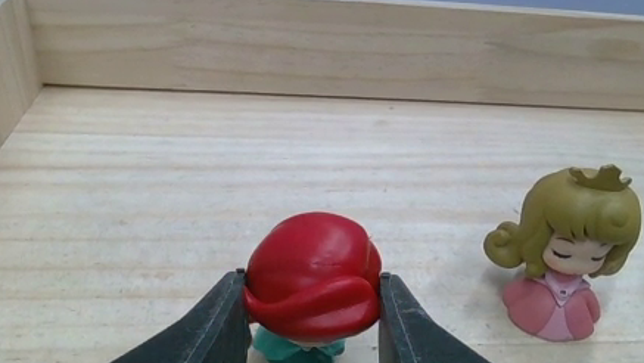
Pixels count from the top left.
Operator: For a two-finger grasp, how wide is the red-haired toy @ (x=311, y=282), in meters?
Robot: 0.032 m.
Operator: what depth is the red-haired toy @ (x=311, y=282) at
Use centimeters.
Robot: 13.1 cm.
